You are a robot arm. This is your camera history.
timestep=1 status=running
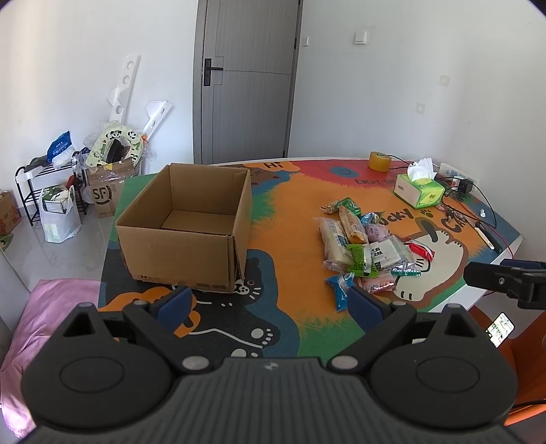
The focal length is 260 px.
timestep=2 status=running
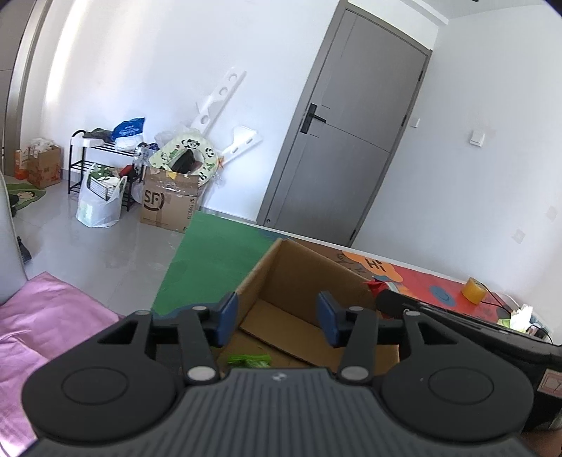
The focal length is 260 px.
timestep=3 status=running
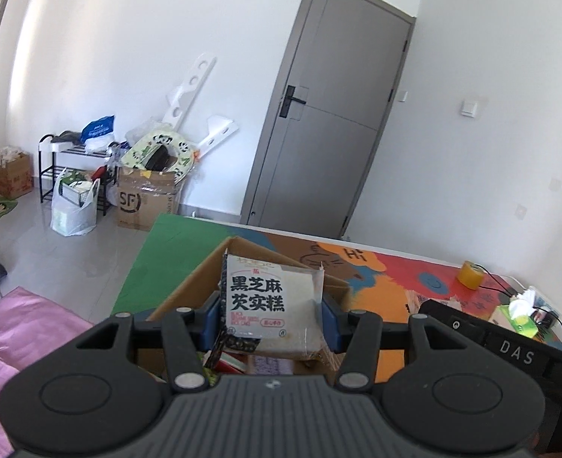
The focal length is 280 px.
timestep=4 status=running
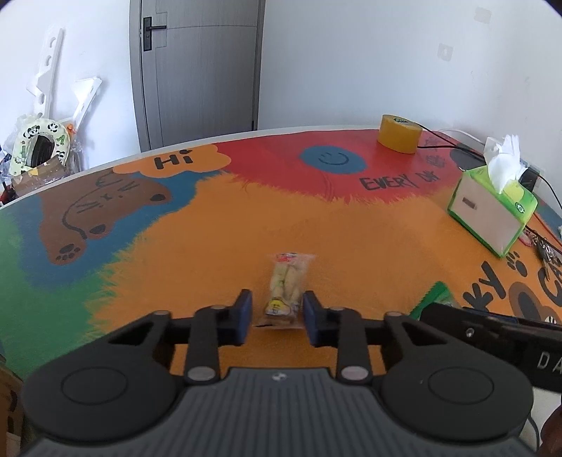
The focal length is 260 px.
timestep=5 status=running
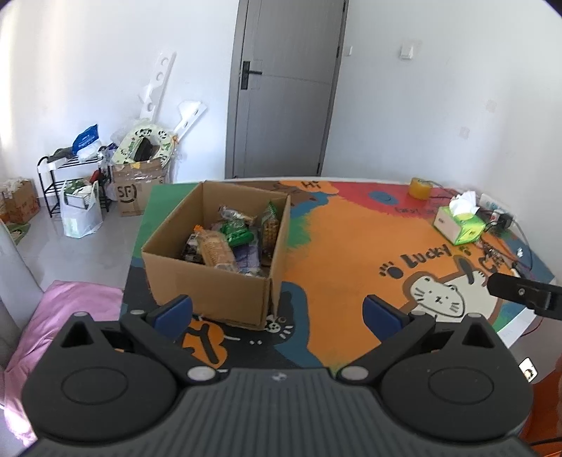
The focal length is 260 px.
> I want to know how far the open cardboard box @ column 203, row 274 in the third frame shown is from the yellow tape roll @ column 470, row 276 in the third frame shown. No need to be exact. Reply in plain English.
Somewhere around 0.7 metres.
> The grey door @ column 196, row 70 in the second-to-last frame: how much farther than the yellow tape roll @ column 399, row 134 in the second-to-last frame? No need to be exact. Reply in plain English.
Around 1.0 metres, I think.
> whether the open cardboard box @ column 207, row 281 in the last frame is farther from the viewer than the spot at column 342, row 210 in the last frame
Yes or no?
no
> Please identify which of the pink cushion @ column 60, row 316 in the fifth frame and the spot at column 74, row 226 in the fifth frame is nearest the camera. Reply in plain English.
It's the pink cushion @ column 60, row 316 in the fifth frame.
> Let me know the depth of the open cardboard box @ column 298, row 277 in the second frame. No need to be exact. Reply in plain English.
I'd estimate 0.3 metres.
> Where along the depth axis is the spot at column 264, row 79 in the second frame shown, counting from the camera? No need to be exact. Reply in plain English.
Around 1.6 metres.
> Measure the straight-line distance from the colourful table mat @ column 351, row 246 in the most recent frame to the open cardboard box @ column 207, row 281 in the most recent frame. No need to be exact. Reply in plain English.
Approximately 0.3 metres.
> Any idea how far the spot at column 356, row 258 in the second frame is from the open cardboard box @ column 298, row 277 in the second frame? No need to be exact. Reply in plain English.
roughly 0.3 metres
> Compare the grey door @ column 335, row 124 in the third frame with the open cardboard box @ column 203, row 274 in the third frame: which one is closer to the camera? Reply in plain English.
The open cardboard box, I think.
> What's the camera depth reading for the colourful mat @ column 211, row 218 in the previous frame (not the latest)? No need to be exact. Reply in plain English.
I'd estimate 0.2 metres.
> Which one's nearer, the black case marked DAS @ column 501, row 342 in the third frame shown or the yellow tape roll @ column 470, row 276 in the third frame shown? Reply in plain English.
It looks like the black case marked DAS is nearer.
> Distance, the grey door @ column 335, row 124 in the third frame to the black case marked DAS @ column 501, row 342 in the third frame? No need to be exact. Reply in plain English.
Around 2.0 metres, point to point.
